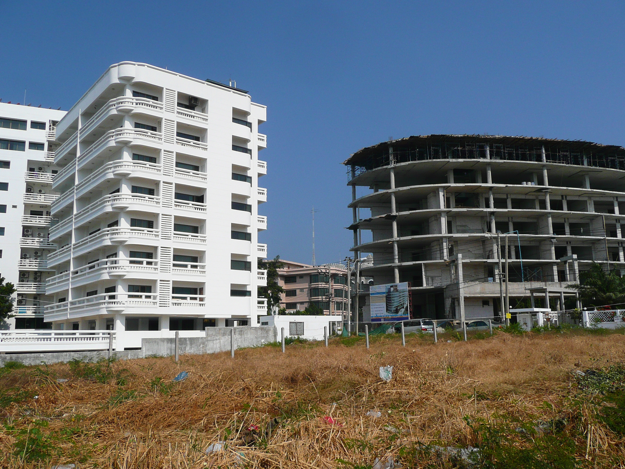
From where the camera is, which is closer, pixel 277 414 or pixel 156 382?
pixel 277 414

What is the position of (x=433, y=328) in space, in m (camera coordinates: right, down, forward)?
(6.76, 5.22, 27.13)

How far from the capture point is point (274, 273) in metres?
69.2

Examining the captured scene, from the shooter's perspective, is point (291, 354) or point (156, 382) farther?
point (291, 354)

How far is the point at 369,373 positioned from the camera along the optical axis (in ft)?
40.2

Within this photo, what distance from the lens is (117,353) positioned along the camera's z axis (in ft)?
87.2

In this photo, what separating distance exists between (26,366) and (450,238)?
46.3 meters

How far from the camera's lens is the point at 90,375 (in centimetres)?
1626

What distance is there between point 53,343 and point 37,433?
80.5 feet

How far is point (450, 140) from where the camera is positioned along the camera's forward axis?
58835 mm

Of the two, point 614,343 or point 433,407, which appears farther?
point 614,343

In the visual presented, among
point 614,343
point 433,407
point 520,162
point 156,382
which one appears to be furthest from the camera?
point 520,162

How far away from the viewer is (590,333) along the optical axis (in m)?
25.1

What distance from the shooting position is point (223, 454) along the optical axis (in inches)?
266

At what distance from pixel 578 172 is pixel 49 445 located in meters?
68.1

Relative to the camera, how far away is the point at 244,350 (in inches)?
1142

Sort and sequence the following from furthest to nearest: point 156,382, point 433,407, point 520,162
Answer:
point 520,162
point 156,382
point 433,407

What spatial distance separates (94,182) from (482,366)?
33.2 meters

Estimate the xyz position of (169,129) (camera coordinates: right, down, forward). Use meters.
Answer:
(-10.76, -7.91, 37.32)

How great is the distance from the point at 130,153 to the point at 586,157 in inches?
2212

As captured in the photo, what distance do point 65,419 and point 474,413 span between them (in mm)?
7548

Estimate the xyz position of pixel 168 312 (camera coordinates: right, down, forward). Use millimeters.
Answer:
(-10035, 5421, 34483)

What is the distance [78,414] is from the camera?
9.69m
